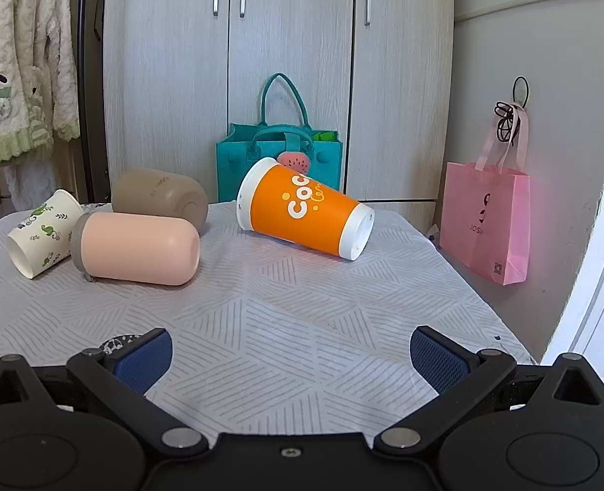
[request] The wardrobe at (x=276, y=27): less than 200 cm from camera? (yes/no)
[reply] yes
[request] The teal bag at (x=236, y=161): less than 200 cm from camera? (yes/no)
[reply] yes
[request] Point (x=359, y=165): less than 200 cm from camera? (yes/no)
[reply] yes
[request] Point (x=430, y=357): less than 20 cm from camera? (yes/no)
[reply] yes
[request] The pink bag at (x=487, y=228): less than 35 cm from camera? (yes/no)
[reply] no
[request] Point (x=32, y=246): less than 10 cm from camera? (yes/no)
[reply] no
